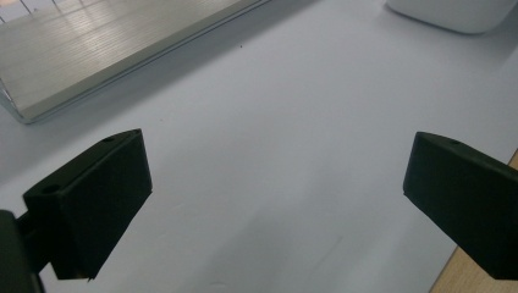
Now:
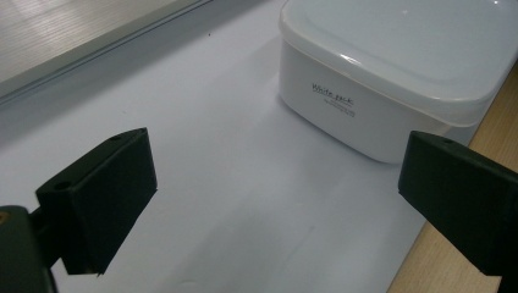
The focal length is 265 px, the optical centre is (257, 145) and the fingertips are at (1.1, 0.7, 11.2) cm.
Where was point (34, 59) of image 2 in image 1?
[85, 71]
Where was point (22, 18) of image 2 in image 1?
[76, 35]
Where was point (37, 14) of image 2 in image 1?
[88, 30]
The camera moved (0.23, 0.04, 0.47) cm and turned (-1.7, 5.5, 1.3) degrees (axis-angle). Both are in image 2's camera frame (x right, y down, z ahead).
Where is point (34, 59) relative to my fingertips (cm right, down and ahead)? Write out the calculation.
In image 1: (85, 71)
Lens distortion: small
Corrected for the turn = (85, 71) rotated by (1.7, -5.5, -1.3) degrees = (43, 61)
Parallax in x = 43 - 34 = 9 px, too small to triangulate
Depth ≈ 19.5 cm
Right of the camera ≈ -16.6 cm
Down from the camera ≈ -6.5 cm
From the fingertips = (right, down, depth) - fingertips = (-16.6, -6.5, 19.5) - (1.1, 0.7, 11.2) = (-17.7, -7.2, 8.3) cm
Is that point where the fingertips would close? no
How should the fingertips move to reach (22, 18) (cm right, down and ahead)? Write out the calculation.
In image 1: (76, 35)
Lens distortion: small
Corrected for the turn = (76, 35) rotated by (1.7, -5.5, -1.3) degrees = (30, 22)
Parallax in x = 30 - 22 = 8 px, too small to triangulate
Depth ≈ 22.4 cm
Right of the camera ≈ -20.0 cm
Down from the camera ≈ -10.8 cm
From the fingertips = (right, down, depth) - fingertips = (-20.0, -10.8, 22.4) - (1.1, 0.7, 11.2) = (-21.1, -11.5, 11.2) cm
Is that point where the fingertips would close? no
